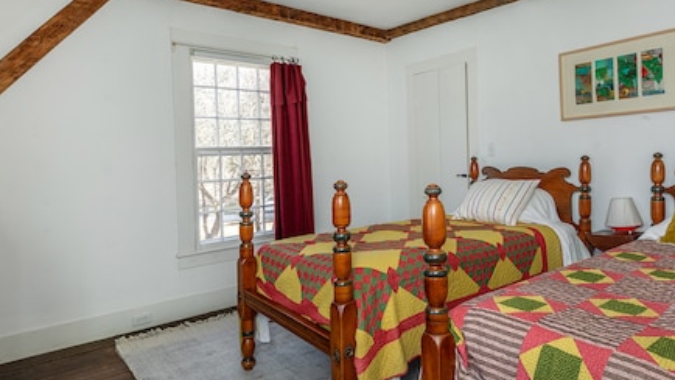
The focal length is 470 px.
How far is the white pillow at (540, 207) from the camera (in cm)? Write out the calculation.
Edge pixels: (519, 218), (560, 218)
Real size ≈ 29.9 cm
Size in the image = 560 - 519 = 41 px
Depth = focal length × real size / size in the image = 470 × 29.9 / 41 = 342.8 cm
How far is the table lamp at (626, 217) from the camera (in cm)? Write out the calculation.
Edge pixels: (605, 221), (643, 222)
Real size ≈ 24.7 cm
Size in the image = √((643 - 605)² + (222 - 221)²) = 38 px
Depth = focal length × real size / size in the image = 470 × 24.7 / 38 = 305.5 cm
